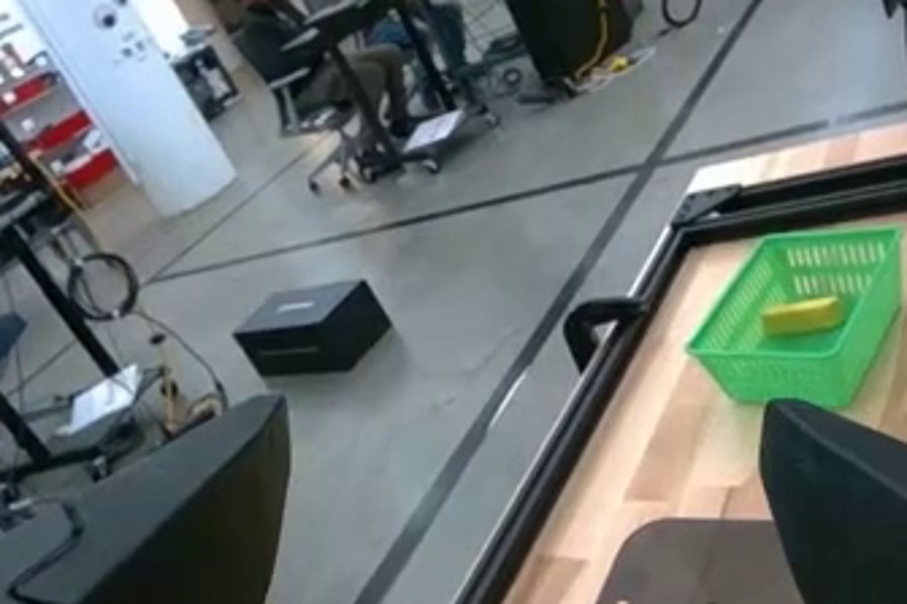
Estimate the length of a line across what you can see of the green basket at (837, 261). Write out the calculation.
Physical span ~ 12.3 cm
Edges: (708, 318), (894, 318)
Span in pixels = 894 - 708 = 186 px
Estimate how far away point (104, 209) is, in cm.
506.7
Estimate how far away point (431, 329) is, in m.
2.91
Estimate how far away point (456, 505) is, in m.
2.06
